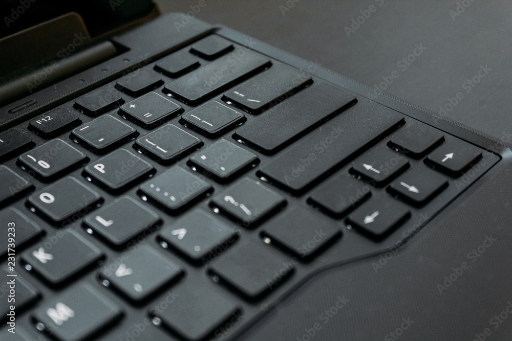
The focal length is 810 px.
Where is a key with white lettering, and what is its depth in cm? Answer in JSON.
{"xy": [140, 274], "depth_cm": 20.0}
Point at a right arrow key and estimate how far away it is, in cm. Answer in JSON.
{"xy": [419, 185], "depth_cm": 22.1}
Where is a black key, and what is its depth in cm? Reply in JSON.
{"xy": [332, 146], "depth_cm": 23.4}
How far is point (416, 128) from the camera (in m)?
0.24
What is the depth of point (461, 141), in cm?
23.6
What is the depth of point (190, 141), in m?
0.24
